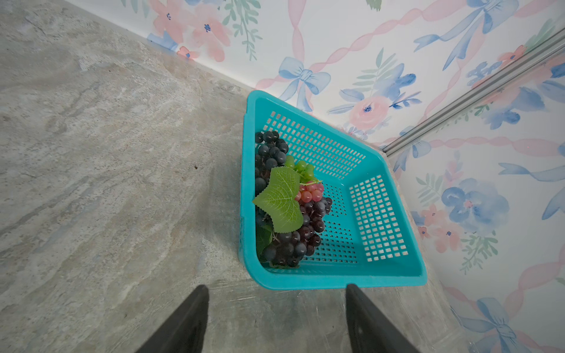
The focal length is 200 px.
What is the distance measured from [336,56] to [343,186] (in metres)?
0.29

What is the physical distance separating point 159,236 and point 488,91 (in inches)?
34.65

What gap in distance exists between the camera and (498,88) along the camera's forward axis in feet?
1.86

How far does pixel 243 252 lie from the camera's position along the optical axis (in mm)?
184

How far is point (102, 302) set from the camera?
0.635 feet

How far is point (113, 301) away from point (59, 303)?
40 millimetres

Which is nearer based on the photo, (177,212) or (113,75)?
(177,212)

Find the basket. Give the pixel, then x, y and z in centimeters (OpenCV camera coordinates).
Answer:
(305, 282), at (2.8, 9.9, 20.3)

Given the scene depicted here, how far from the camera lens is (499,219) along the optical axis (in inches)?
20.98

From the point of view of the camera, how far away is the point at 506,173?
1.758ft

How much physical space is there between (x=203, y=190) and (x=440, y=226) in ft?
2.40

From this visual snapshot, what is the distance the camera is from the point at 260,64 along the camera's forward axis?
17.96 inches

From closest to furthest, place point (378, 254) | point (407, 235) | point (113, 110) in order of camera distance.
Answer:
point (113, 110) → point (407, 235) → point (378, 254)

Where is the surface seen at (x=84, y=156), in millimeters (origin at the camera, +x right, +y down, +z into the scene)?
(-231, -26, 236)

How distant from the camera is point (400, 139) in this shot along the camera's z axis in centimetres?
75.6

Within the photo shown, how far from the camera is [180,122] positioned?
327mm

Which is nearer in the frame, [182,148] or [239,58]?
[182,148]

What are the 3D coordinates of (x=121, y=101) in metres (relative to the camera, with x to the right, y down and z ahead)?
(-0.229, -0.108, 0.288)
